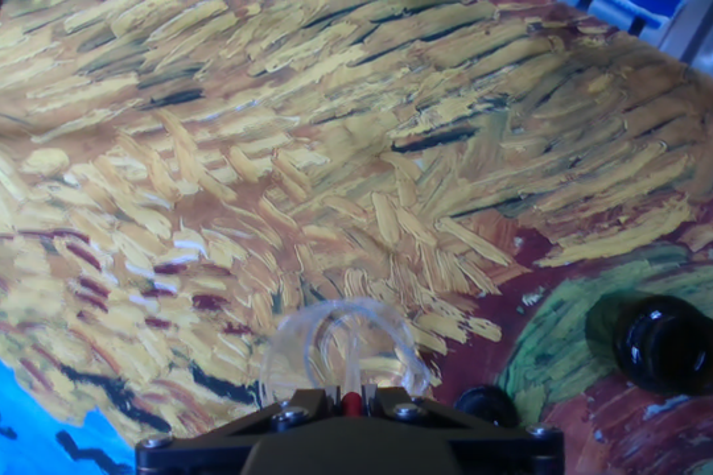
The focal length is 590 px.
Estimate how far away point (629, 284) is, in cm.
40.7
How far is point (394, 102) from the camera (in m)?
0.432
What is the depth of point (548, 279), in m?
0.413
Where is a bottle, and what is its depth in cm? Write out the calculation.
Position in the image: (668, 346)
Opposite edges: (655, 294), (684, 394)
Span in the image = √((684 − 655)² + (394 − 294)²) = 104 px
True span ≈ 5.7 cm
Depth = focal length × true span / span in the image = 590 × 5.7 / 104 = 32.3 cm
